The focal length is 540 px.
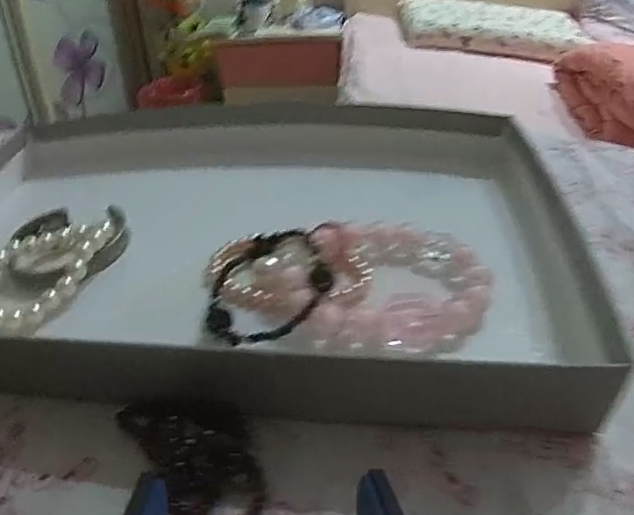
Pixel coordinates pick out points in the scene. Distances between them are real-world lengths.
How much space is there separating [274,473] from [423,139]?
0.230 meters

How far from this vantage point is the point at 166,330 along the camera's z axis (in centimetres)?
21.1

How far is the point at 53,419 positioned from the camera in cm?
17.5

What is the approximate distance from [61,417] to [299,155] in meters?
0.211

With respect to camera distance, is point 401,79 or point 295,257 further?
point 401,79

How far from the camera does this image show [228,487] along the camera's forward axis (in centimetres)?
15.3

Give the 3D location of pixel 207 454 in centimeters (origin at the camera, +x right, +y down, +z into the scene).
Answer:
(-3.4, 6.0, 15.6)

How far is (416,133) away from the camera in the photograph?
0.323 metres

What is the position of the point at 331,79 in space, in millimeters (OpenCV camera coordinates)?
(61, -662, 1924)

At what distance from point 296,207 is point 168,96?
1867 millimetres

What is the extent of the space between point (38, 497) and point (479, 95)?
1.382m

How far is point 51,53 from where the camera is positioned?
1.525m

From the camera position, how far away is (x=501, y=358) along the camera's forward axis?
19.6cm

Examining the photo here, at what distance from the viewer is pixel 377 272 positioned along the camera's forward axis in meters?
0.237

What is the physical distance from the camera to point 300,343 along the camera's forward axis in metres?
0.201

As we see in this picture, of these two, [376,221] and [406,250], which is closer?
[406,250]

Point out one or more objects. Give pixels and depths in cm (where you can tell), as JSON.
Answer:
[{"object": "tray wall", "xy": [231, 380], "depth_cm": 16.3}, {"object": "dark red bead necklace", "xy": [204, 477]}]

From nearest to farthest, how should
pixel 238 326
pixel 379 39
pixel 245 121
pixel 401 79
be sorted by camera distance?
1. pixel 238 326
2. pixel 245 121
3. pixel 401 79
4. pixel 379 39
